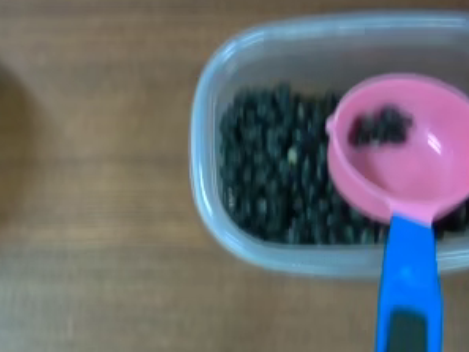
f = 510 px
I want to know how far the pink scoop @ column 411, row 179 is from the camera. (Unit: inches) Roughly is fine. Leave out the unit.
11

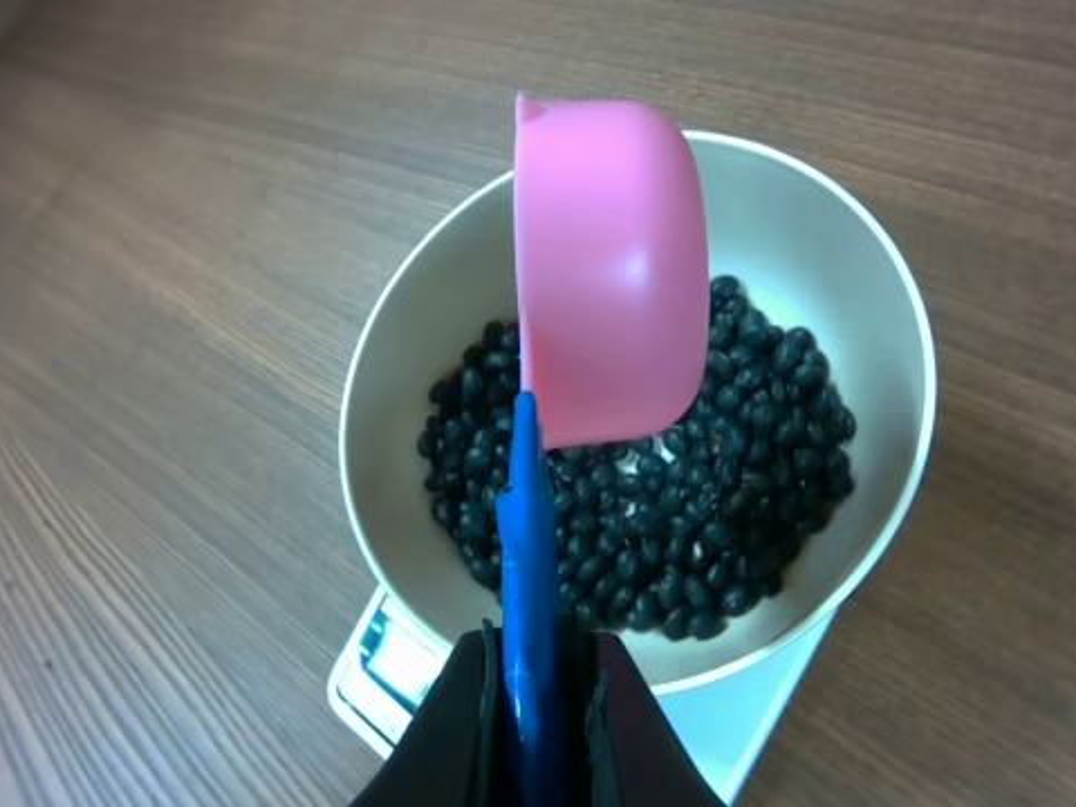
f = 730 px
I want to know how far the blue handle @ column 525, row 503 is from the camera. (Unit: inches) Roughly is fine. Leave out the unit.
4

